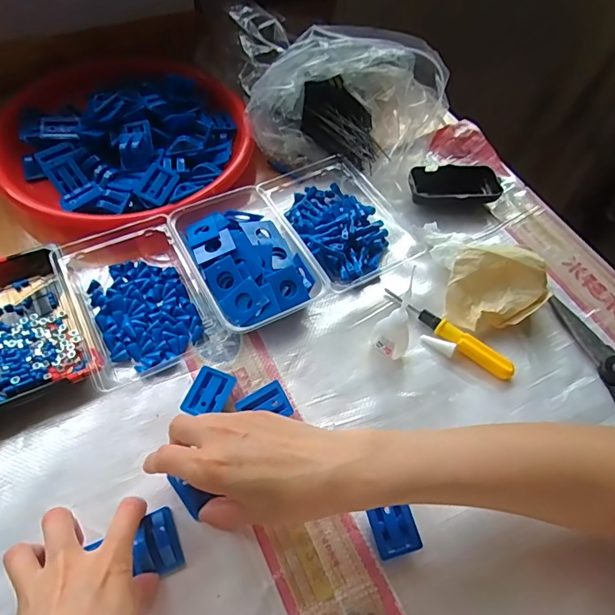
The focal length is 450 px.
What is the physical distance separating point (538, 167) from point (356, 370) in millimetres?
1482

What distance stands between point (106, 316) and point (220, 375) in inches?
5.31

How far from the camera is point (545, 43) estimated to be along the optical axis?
4.209 feet

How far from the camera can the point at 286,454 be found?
29.7cm

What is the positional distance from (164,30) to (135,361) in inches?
20.40

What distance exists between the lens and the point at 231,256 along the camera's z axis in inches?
17.67

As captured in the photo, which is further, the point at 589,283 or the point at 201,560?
the point at 589,283

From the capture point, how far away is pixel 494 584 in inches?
13.67

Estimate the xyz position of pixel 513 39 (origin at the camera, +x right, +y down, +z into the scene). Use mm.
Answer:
(608, -789, 1339)

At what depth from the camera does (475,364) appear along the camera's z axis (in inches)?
17.37

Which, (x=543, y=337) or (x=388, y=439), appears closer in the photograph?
(x=388, y=439)

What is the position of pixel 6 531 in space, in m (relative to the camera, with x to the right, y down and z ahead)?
(-0.224, 0.167, 0.338)

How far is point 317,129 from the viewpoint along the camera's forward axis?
55.6 centimetres

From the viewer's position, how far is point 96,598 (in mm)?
253

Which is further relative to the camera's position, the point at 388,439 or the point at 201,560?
the point at 201,560

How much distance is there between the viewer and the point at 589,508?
29.2 cm

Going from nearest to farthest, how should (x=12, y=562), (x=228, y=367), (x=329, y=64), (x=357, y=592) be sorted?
(x=12, y=562), (x=357, y=592), (x=228, y=367), (x=329, y=64)

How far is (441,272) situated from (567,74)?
3.904 feet

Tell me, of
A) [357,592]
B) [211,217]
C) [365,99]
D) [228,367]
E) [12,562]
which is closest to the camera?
[12,562]

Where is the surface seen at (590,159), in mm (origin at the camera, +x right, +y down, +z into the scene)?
(920, -481, 1478)

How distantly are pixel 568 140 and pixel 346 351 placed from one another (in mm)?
1426

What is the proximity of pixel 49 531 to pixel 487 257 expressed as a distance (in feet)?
1.412

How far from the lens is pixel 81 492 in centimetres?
36.0
